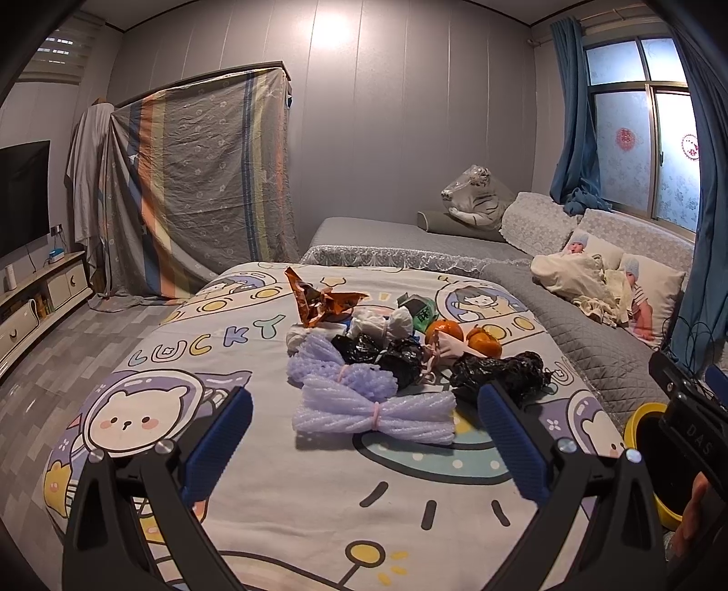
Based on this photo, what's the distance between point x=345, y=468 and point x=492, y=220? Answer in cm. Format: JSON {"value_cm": 231.9}
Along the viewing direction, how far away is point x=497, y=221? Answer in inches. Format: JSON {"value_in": 82.3}
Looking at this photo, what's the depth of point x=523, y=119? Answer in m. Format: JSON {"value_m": 1.896}
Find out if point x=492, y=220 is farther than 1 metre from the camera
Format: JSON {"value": true}
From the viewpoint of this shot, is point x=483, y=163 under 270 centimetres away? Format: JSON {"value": true}
